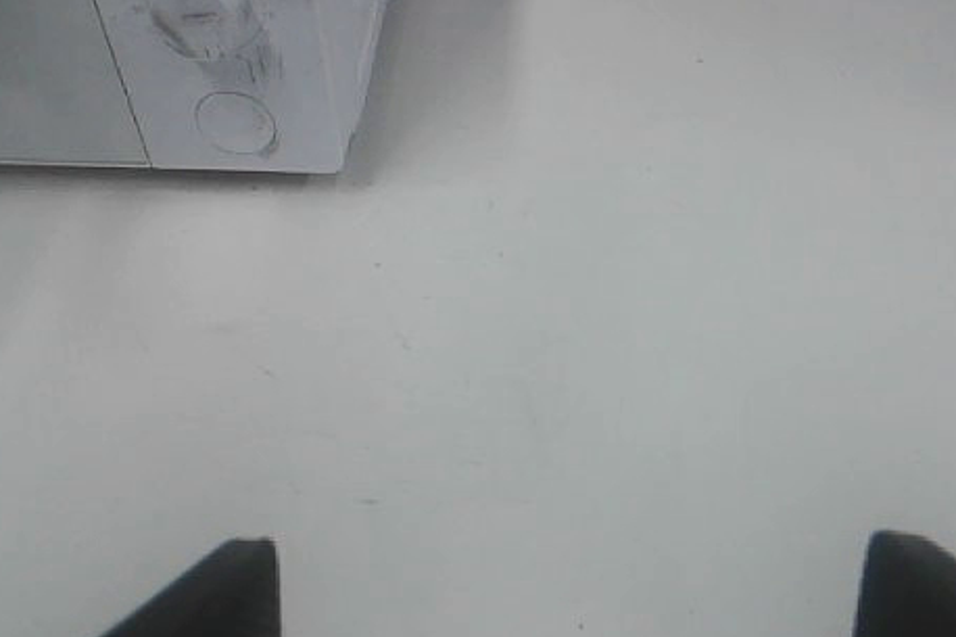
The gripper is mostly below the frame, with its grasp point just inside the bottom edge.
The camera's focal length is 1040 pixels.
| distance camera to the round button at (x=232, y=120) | 48.8 centimetres |
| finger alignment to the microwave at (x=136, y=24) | left 17.8 centimetres, up 3.8 centimetres |
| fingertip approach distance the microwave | 37.2 centimetres |
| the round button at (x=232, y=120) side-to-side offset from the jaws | left 14.9 centimetres |
